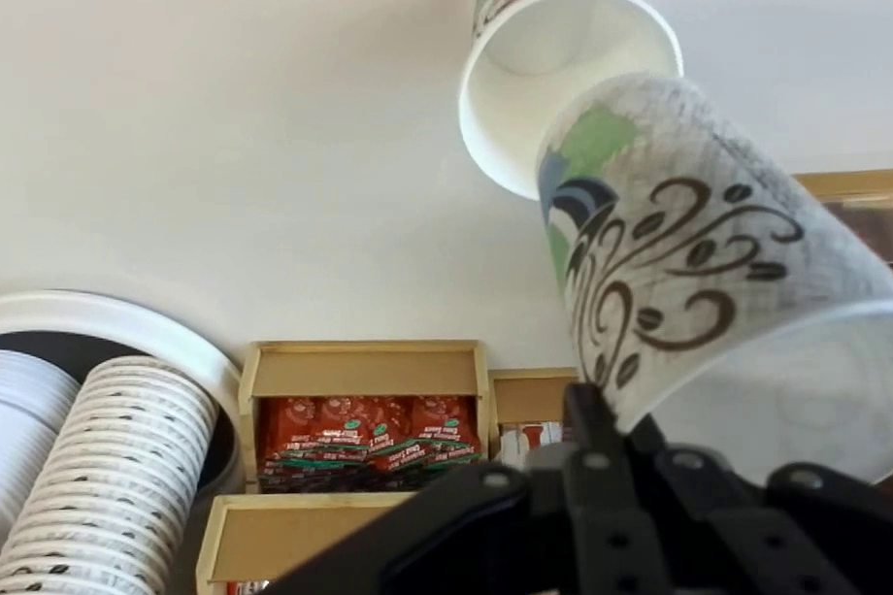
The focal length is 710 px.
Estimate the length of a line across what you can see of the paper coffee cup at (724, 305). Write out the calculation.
Real size ≈ 6.4 cm
Opposite edges: (620, 430), (814, 200)
Size in pixels = √((814 − 620)² + (430 − 200)²) = 301 px
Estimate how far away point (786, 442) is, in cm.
17.5
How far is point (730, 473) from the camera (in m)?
0.123
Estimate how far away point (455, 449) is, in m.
0.476
